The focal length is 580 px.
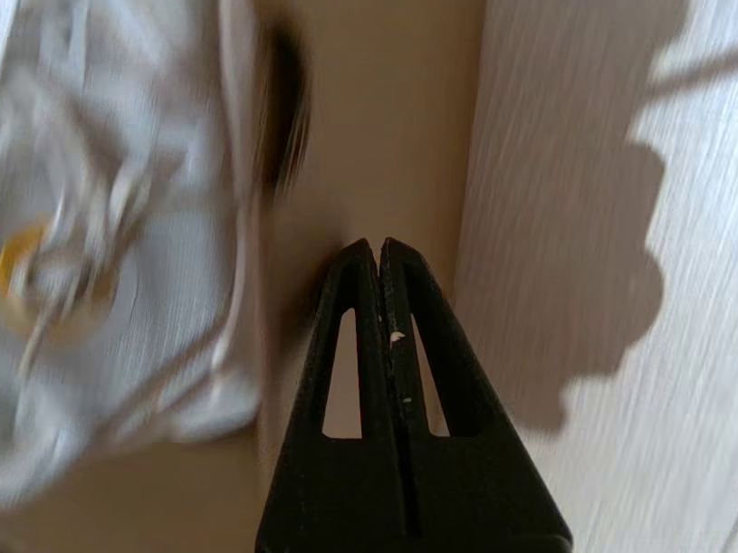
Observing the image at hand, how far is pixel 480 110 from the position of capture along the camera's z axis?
197 millimetres

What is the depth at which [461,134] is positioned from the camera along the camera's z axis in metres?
0.193

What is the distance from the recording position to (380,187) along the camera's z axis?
154mm

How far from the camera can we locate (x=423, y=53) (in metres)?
0.157

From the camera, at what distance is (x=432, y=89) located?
167 millimetres

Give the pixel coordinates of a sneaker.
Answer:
(18,250)

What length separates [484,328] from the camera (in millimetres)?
230

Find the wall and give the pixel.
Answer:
[379, 132]
